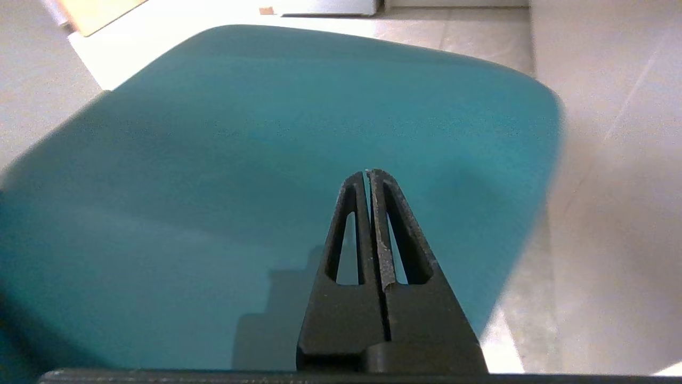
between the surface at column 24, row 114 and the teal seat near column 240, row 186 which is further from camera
The surface at column 24, row 114 is further away.
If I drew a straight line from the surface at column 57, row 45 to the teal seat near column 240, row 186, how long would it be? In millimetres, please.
1209 millimetres
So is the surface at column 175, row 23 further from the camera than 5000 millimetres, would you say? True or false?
false
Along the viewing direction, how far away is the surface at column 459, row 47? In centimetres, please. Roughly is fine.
154 centimetres or so.
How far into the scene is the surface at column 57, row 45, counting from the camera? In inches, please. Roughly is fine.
Depth: 40 inches.
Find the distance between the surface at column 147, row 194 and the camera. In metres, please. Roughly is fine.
Around 0.23 metres.
